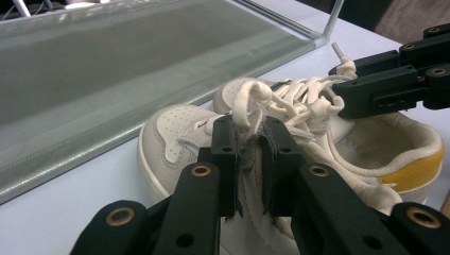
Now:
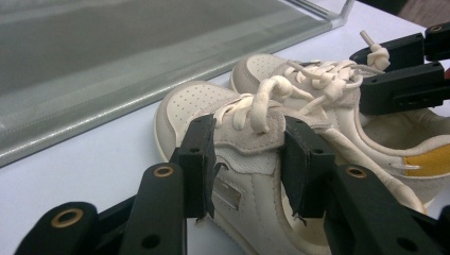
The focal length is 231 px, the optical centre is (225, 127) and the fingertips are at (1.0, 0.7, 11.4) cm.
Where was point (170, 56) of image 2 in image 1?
[160, 83]
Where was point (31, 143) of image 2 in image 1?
[22, 183]
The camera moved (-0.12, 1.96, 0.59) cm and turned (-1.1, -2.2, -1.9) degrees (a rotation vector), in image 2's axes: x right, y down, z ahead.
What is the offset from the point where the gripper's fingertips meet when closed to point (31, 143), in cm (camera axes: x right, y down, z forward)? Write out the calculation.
Same point in image 1: (22, 183)
Lens distortion: small
With the camera's turn undone = (22, 183) rotated by (1.1, 2.2, 1.9) degrees = (36, 170)
Disparity in y = 170 - 143 = 27 px
Pixels from centre = 170 - 127 = 43 px
Depth = (focal length * move down - pixels from centre * move ahead) / disparity = (231 * 1.96 - 43 * 0.59) / 27 = (452.76 - 25.37) / 27 = 427.39 / 27 = 15.8 cm
Right of the camera = (x - centre x) * depth / focal length = (31 - 225) * 15.8 / 231 = -13.3 cm
Down from the camera = (y - centre y) * depth / focal length = (143 - 127) * 15.8 / 231 = 1.1 cm
From the fingertips = (right, down, depth) - fingertips = (-13.3, 1.1, 15.8) - (1.0, 0.7, 11.4) = (-14.3, 0.4, 4.4) cm
Between the fingers? no
